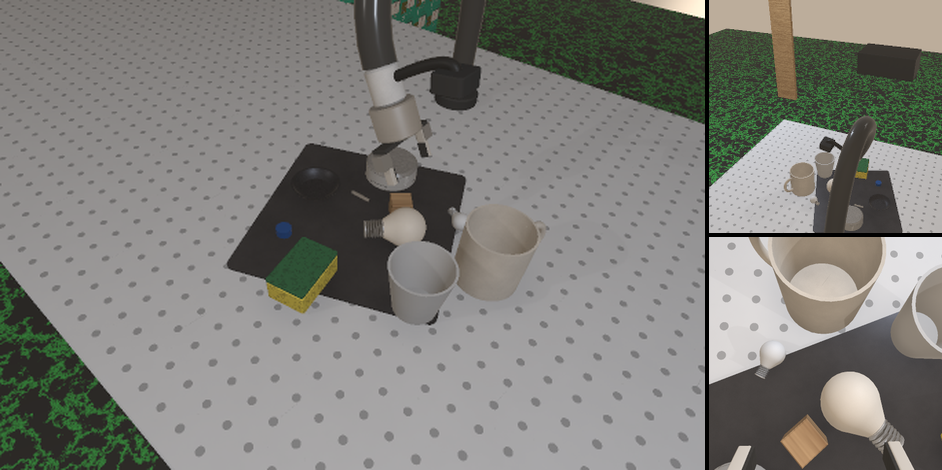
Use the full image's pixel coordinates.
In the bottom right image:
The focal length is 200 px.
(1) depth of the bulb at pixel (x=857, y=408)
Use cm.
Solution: 17
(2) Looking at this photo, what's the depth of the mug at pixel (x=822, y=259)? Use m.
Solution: 0.24
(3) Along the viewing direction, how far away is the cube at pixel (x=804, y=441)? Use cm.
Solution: 18
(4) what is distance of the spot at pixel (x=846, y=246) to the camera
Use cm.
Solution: 21
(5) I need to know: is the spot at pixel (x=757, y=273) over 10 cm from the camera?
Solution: Yes.
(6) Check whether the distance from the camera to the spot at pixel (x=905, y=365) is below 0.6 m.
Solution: Yes.
